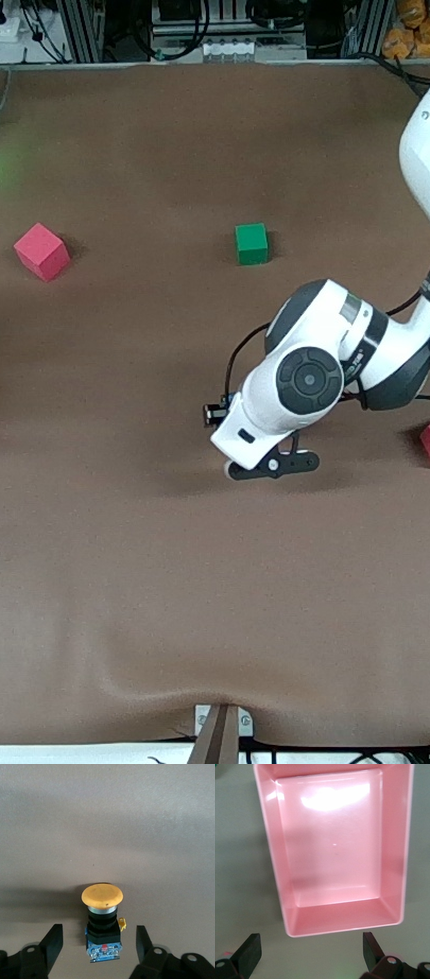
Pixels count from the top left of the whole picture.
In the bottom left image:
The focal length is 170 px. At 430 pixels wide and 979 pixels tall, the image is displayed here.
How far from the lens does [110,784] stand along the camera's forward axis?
148 mm

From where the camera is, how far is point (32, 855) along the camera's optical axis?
0.16 m

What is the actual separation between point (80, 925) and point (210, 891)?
0.15 metres

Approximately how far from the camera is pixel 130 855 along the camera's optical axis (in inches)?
6.80

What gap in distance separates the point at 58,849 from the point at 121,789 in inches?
3.04

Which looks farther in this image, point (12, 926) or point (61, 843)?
point (12, 926)

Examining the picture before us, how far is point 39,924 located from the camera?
0.18 m

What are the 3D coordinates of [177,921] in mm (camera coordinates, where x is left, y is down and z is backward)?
(-86, 60, -209)

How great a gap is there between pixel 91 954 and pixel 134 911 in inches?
2.52

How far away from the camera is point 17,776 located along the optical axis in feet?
0.45

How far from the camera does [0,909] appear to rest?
17.2cm

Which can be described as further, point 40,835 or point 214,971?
point 40,835

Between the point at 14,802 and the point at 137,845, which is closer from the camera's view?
the point at 14,802

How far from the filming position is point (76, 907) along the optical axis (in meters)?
0.18

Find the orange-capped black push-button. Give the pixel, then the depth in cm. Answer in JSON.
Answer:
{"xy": [102, 918], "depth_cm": 15.8}

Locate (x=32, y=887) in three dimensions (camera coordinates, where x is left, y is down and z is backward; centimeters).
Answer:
(7.3, 1.5, -16.9)

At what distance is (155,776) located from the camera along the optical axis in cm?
15.1

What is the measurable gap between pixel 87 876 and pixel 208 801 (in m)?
0.14
